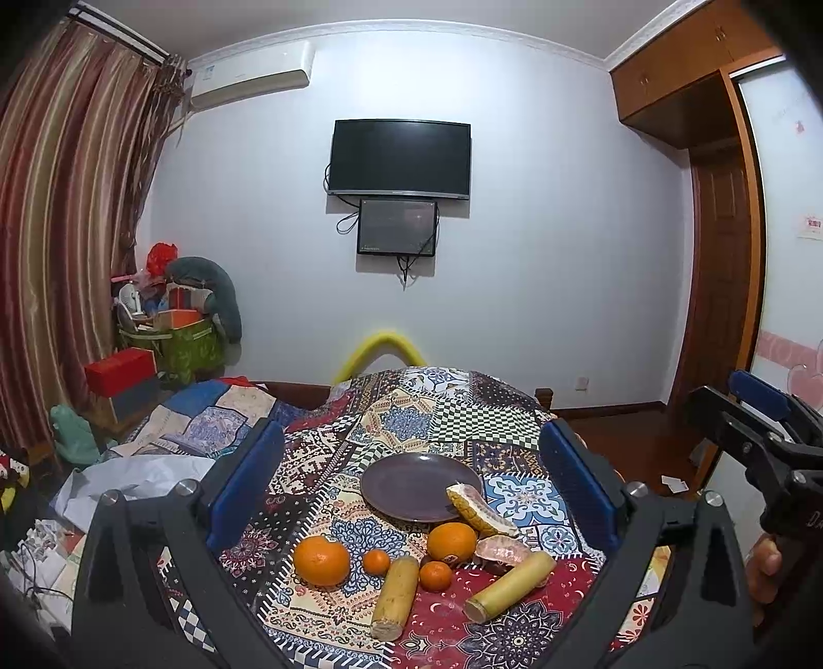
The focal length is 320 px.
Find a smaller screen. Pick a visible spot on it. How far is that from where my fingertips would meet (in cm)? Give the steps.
Where the fingertips would meet: pixel (412, 414), depth ≈ 13.1 cm
Smaller screen: pixel (396, 226), depth ≈ 150.8 cm
Forward = object depth - fingertip depth = 150.8 - 13.1 = 137.7 cm
Right of the fingertips ≈ -8.1 cm
Down from the fingertips ≈ -55.8 cm
Straight-line distance = √(forward² + right² + down²) = √(137.7² + (-8.1)² + (-55.8)²) = 148.8 cm
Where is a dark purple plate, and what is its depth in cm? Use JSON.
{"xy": [418, 486], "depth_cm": 47.4}
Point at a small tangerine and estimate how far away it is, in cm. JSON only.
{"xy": [376, 562], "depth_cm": 29.2}
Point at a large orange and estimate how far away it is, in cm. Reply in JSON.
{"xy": [322, 560], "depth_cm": 26.4}
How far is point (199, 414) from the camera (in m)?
0.848
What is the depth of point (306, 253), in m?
1.595
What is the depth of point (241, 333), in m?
1.633
